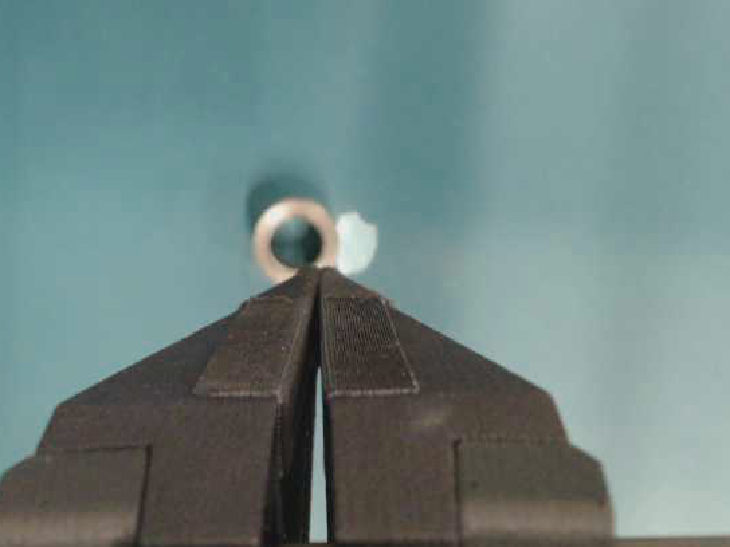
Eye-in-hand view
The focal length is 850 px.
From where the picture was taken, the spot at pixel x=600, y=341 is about 26.9 centimetres away.
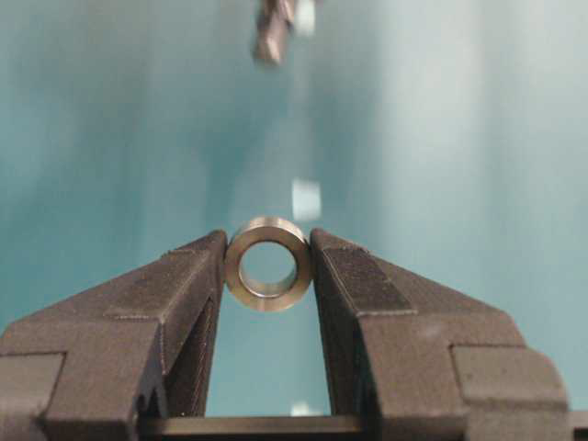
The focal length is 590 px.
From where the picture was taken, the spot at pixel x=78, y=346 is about 7.5 centimetres away.
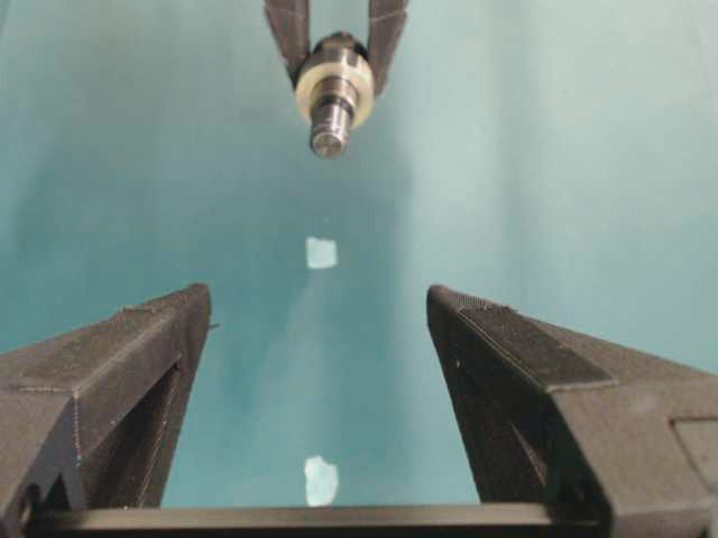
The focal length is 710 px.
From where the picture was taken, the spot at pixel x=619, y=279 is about 26.7 centimetres away.
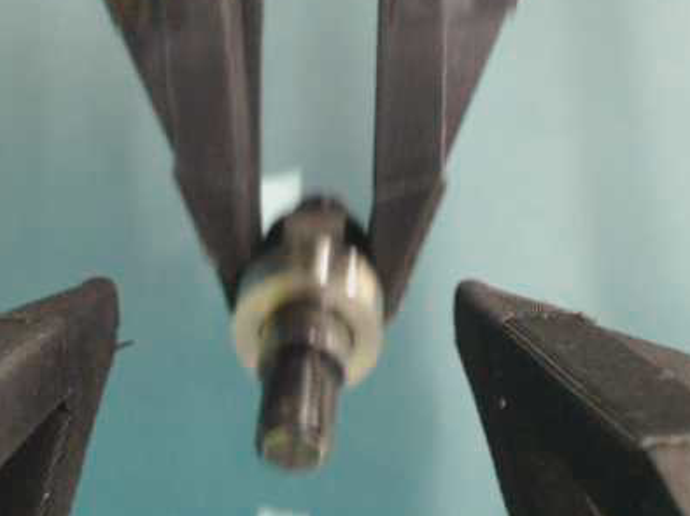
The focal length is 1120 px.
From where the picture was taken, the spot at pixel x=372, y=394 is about 23.2 centimetres away.
